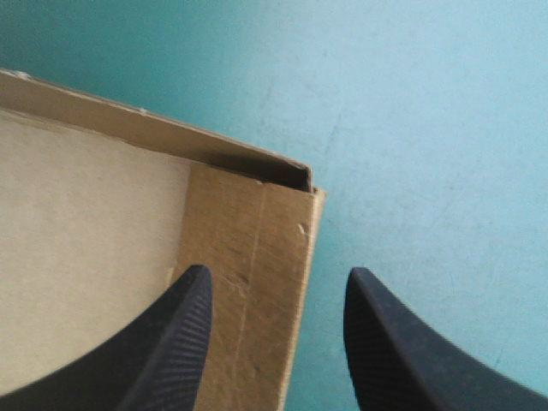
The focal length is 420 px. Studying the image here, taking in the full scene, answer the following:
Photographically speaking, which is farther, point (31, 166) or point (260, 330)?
point (31, 166)

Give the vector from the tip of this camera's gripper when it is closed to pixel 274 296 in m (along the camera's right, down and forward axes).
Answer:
(-0.001, 0.011, 0.041)

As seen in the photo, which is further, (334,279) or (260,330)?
(334,279)

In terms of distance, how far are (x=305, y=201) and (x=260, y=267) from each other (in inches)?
1.44

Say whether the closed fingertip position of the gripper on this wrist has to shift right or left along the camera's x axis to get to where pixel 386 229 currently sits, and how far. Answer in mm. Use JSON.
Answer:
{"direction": "right", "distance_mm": 70}

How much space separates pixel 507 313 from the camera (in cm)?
26.6

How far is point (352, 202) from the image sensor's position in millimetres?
267

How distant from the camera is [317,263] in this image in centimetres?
26.7

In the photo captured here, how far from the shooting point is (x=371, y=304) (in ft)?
0.32

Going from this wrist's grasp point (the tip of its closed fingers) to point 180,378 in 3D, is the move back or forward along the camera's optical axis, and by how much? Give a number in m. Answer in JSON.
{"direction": "back", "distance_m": 0.033}

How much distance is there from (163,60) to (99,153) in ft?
0.23

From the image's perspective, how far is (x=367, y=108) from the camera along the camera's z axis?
0.27 meters

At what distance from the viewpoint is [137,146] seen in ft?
0.86

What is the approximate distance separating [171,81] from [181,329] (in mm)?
209

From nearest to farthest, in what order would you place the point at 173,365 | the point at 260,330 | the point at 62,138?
the point at 173,365, the point at 260,330, the point at 62,138

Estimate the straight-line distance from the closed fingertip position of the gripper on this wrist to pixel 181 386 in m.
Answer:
0.04

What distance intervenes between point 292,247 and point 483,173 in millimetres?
168

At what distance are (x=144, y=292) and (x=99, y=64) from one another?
5.75 inches

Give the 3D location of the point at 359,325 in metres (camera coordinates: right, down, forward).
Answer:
(0.021, 0.034, 0.103)

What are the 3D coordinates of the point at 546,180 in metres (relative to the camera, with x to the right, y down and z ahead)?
(0.171, -0.003, 0.266)

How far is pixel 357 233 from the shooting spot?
267 millimetres

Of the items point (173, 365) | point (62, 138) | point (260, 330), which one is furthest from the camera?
point (62, 138)

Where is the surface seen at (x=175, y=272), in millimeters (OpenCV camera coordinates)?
(-58, 52, 253)

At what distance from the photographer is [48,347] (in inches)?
10.41

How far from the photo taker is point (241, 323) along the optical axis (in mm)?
179

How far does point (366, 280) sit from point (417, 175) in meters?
0.17

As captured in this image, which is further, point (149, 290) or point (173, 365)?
point (149, 290)
